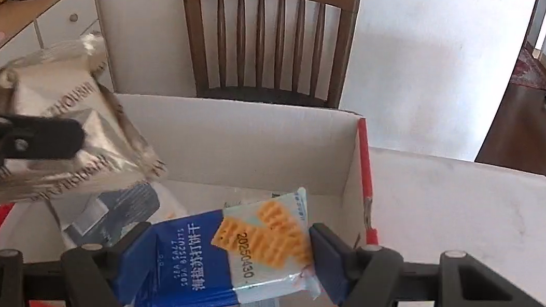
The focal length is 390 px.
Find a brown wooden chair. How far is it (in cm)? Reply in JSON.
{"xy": [274, 35], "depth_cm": 103.6}
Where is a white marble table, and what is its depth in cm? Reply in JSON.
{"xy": [450, 201], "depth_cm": 38.4}
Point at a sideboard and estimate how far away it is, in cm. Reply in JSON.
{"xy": [35, 19], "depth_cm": 77.4}
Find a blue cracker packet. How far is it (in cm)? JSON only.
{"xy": [222, 261], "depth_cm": 13.3}
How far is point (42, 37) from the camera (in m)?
0.81
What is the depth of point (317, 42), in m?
1.00
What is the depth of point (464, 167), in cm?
42.0
